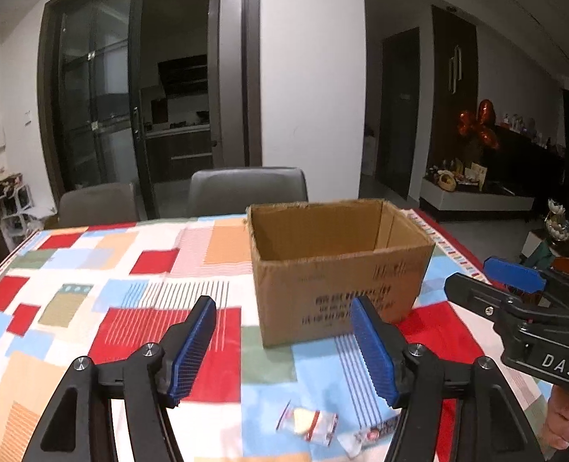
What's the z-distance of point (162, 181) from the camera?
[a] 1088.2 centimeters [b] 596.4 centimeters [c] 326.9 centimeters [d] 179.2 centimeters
[c] 326.9 centimeters

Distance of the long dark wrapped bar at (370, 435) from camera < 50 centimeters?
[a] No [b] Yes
[b] Yes

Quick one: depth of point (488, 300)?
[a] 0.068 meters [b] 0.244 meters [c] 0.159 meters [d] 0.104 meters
[d] 0.104 meters

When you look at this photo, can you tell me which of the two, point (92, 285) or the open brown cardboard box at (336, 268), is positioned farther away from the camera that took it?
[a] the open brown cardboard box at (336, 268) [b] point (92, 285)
[b] point (92, 285)

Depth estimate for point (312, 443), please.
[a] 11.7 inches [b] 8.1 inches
[b] 8.1 inches

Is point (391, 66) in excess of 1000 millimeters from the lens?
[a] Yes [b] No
[a] Yes

